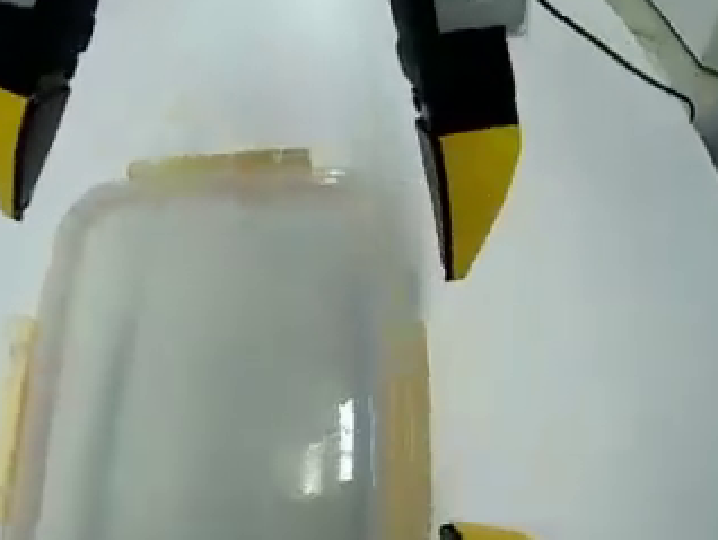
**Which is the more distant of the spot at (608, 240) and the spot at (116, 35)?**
The spot at (116, 35).

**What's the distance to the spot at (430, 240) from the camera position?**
0.228 m.

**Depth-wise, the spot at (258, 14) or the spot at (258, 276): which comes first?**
The spot at (258, 276).

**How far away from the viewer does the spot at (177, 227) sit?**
0.223 m.

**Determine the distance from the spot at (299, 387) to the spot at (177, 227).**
0.101 m.

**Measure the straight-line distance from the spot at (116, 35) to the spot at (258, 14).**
0.114 m.

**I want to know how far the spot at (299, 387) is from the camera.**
0.189 m.

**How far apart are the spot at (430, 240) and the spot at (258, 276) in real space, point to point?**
0.083 m.

